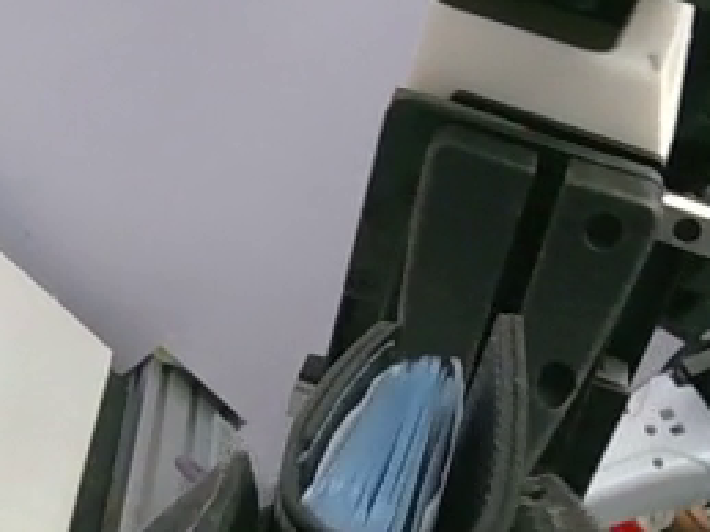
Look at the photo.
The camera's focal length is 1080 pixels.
does the spot at pixel (609, 113) sit closer to the lens than the spot at pixel (371, 484) does
Answer yes or no.

No

Looking at this photo, what's the depth of the spot at pixel (300, 143)? Reply in plain English.

Roughly 74.1 centimeters.

From where this photo was taken, how far away is the spot at pixel (176, 185)? Reply in plain English.

Maybe 74.7 centimeters.

Which is the far one, the spot at pixel (593, 86) or the spot at pixel (535, 530)? Reply in plain English.

That's the spot at pixel (593, 86).

depth from camera for the spot at pixel (154, 119)
Reply in plain English.

The camera is 72.7 centimeters from the spot at pixel (154, 119).

